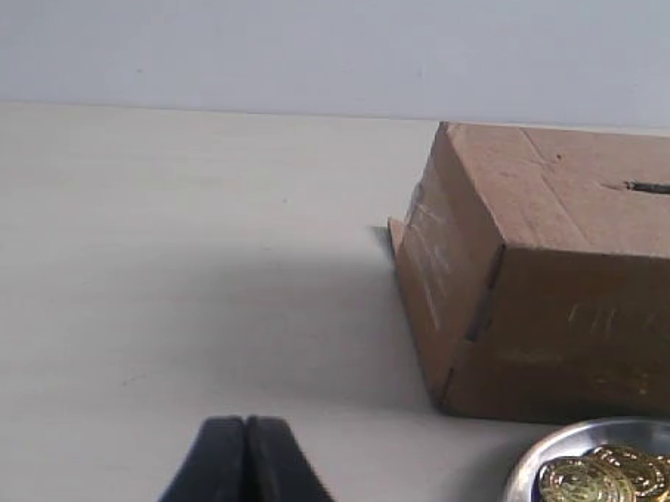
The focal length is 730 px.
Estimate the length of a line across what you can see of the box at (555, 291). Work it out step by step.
True size ≈ 16.1 cm
Endpoints: (555, 131), (555, 421)
Size in pixels = 421 - 131 = 290 px
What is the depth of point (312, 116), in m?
0.674
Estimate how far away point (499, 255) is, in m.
0.314
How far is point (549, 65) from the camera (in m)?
0.672
